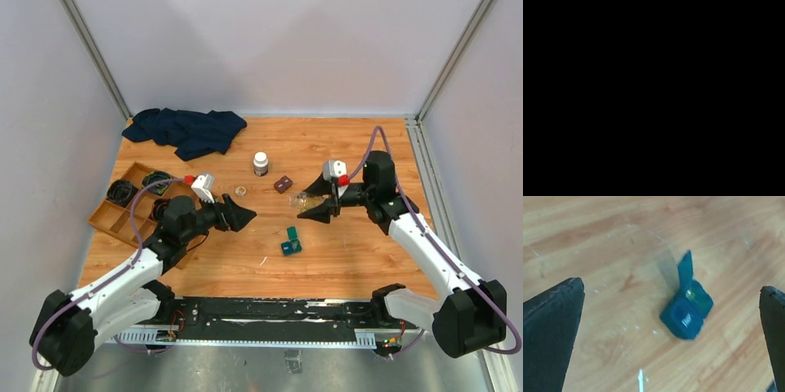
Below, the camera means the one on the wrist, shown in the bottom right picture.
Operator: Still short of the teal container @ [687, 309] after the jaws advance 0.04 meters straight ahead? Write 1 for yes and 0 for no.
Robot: 1
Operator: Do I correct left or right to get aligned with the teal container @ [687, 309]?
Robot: right
